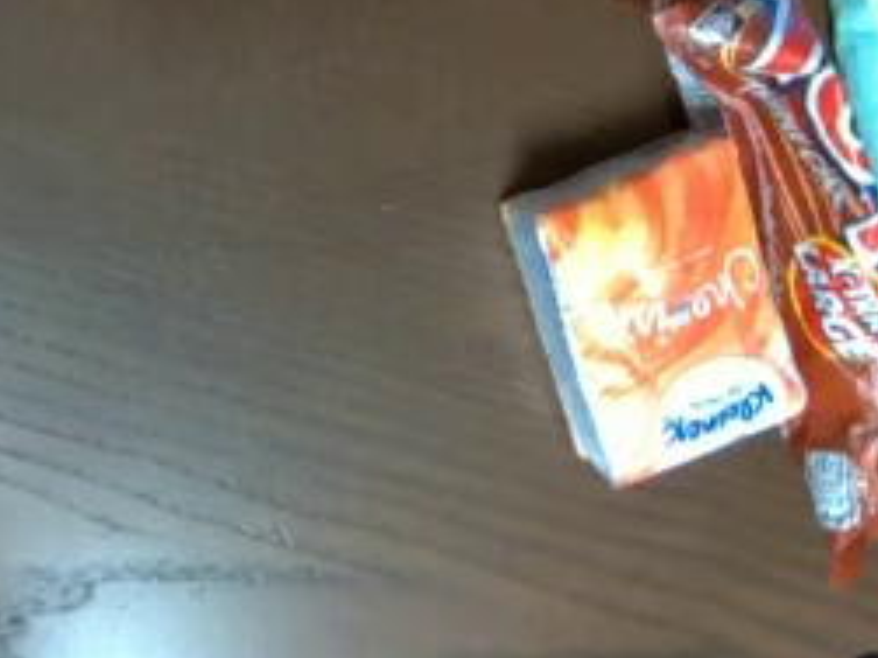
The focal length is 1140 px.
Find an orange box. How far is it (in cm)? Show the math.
Position in the image: (638, 236)
Edge pixels: (611, 162), (705, 452)
Span in pixels = √((705 − 611)² + (452 − 162)²) = 305 px
Real span ≈ 7.4 cm
Distance = focal length × real span ÷ span in pixels = 1140 × 7.4 ÷ 305 = 27.7 cm
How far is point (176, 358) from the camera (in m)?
0.28
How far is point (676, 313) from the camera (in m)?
0.26
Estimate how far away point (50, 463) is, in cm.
28.7
